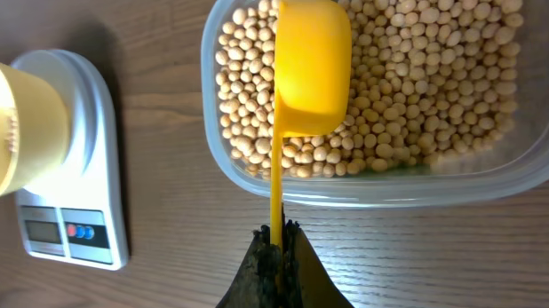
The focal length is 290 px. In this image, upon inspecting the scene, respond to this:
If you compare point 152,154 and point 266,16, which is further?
point 152,154

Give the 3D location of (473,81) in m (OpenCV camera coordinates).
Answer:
(0.097, -0.036, 0.140)

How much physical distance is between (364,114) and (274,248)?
90 mm

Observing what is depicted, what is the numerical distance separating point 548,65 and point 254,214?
0.622ft

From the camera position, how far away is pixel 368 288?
199 mm

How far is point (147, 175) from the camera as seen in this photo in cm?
27.3

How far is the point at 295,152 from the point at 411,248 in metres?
0.108

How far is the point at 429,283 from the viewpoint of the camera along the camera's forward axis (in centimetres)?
18.4

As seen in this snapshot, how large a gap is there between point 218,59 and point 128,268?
0.804 ft

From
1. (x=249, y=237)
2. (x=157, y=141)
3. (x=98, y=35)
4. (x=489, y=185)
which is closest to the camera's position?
(x=489, y=185)

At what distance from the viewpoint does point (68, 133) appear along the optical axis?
0.253 meters

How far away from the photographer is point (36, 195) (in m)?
0.305

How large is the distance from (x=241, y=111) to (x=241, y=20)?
0.048m

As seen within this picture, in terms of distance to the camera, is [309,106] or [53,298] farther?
[53,298]

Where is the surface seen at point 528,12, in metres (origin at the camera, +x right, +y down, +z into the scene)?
(0.106, -0.059, 0.120)

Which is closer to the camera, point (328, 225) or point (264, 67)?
point (264, 67)

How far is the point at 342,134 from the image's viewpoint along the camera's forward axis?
0.146 metres

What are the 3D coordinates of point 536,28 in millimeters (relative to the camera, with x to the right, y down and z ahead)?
(106, -51, 117)

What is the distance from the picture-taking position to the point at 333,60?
117 mm

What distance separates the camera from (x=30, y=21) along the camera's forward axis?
13.22 inches

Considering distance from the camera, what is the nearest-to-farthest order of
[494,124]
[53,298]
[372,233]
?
[494,124]
[372,233]
[53,298]

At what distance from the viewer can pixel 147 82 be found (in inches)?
10.58

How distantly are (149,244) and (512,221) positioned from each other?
28.4cm
